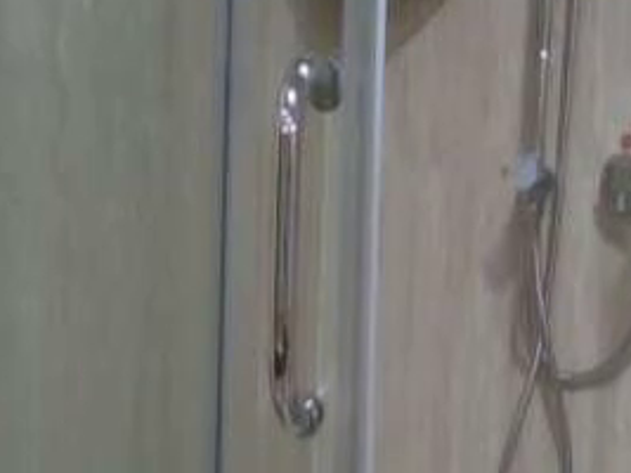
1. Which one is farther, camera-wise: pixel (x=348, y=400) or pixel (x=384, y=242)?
Of pixel (x=348, y=400) and pixel (x=384, y=242), the camera is farther from pixel (x=384, y=242).
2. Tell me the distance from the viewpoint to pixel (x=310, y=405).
The distance between the camera and pixel (x=310, y=405) comes out to 458 mm.
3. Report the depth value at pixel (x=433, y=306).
The depth of pixel (x=433, y=306) is 1252 mm.
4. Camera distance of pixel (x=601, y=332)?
The estimated depth of pixel (x=601, y=332) from the camera is 1132 mm.
